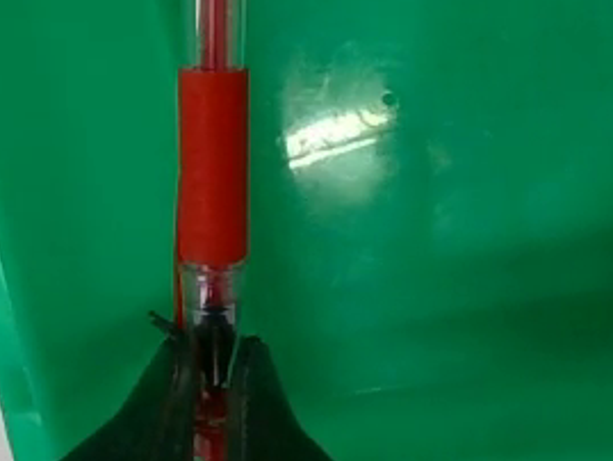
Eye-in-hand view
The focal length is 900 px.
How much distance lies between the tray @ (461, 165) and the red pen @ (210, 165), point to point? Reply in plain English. About 7.8 cm.
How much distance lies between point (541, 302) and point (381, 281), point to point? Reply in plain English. About 3.4 cm.
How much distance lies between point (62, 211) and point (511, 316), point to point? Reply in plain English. About 9.7 cm.
